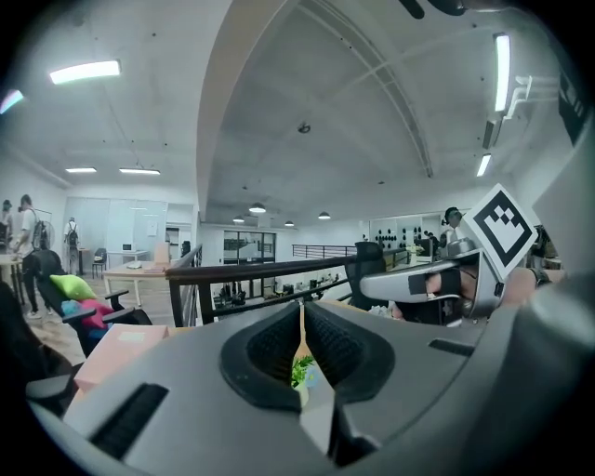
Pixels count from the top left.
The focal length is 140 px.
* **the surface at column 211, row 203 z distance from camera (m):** 6.24
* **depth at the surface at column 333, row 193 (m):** 6.42
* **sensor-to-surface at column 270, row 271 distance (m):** 0.80
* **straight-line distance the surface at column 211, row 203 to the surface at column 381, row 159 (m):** 7.35
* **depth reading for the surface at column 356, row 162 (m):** 3.79
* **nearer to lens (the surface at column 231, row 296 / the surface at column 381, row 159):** surface at column 381, row 159
